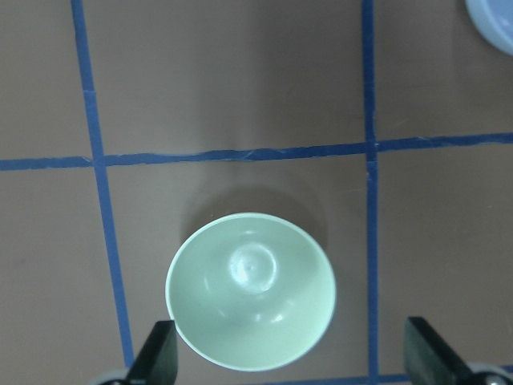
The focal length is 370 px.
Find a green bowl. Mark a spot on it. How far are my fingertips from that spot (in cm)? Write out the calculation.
Where the fingertips would meet: pixel (287, 327), depth ≈ 16.0 cm
Green bowl: pixel (250, 282), depth ≈ 34.0 cm
Ahead = object depth - fingertip depth = 34.0 - 16.0 = 18.0 cm
Right of the fingertips ≈ -2.0 cm
Down from the fingertips ≈ 2.4 cm
Straight-line distance = sqrt(ahead^2 + right^2 + down^2) = sqrt(18.0^2 + (-2.0)^2 + 2.4^2) = 18.3 cm
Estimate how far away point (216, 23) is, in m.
0.30
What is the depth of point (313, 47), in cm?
31.1
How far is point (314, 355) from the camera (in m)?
0.37
